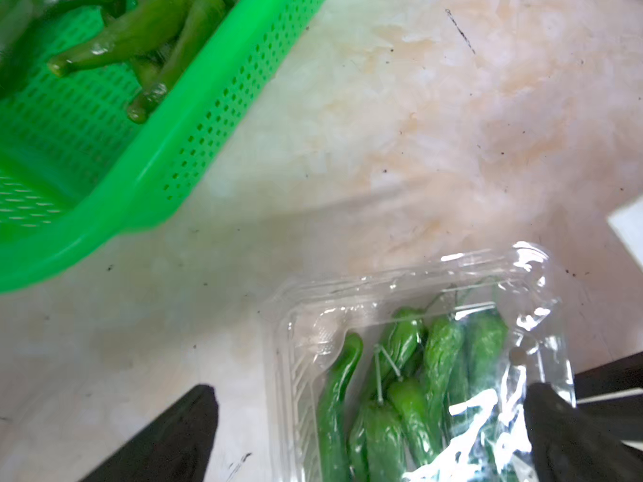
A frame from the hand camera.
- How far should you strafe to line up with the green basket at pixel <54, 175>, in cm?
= left by 19.4
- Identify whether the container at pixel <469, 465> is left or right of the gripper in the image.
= right
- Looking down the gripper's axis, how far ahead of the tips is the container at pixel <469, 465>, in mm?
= 32
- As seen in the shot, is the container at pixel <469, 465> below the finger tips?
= yes
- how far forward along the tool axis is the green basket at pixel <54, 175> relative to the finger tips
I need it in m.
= 0.126
